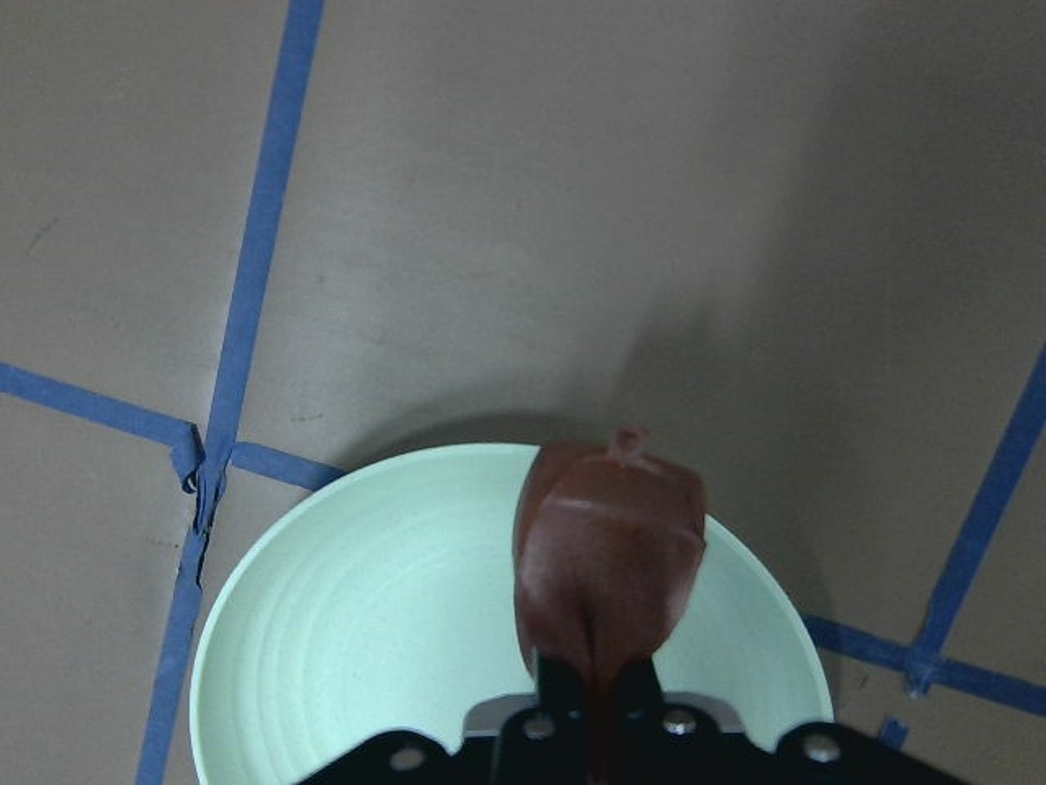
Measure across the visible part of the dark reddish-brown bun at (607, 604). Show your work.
Actual size ≈ 3.4 cm
Endpoints: (514, 575), (675, 626)
Size in the image = √((675 − 514)² + (626 − 575)²) = 169 px
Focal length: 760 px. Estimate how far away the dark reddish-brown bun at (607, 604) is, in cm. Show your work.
Distance = focal length × actual size / size in the image = 760 × 3.4 / 169 = 15.3 cm
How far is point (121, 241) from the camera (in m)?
0.24
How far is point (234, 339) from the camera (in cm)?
24.0
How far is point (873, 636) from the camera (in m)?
0.24
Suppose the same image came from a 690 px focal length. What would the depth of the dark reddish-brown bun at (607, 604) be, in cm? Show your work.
Distance = focal length × actual size / size in the image = 690 × 3.4 / 169 = 13.9 cm
